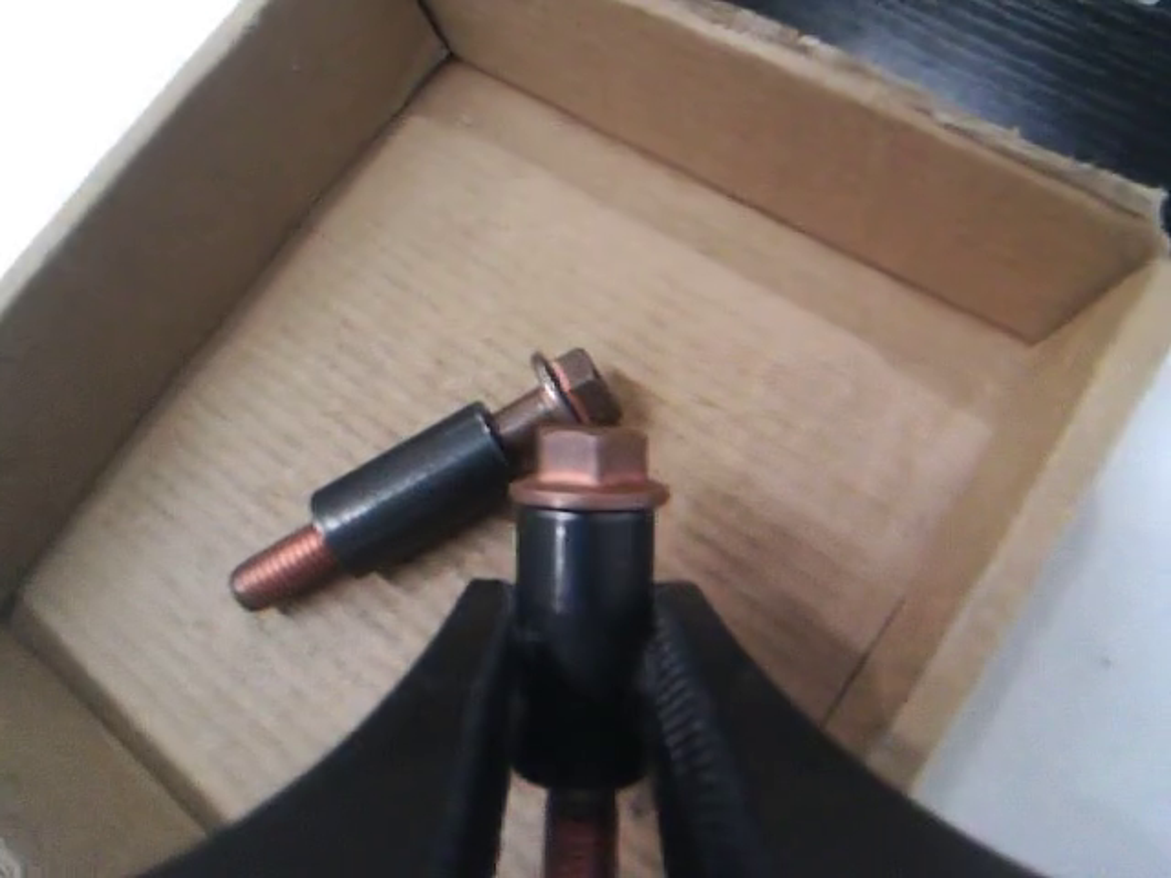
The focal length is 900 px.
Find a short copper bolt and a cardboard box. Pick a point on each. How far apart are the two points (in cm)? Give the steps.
Short copper bolt: at (385, 511), depth ≈ 15.2 cm
Cardboard box: at (880, 324), depth ≈ 15.9 cm
Difference across the image ≈ 9.2 cm
Depth difference = 15.9 - 15.2 = 0.7 cm
Total distance = √(difference across the image² + depth difference²) = √(9.2² + 0.7²) = 9.2 cm
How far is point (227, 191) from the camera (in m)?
0.179
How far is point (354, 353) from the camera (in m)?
0.182
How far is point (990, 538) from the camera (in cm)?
11.5
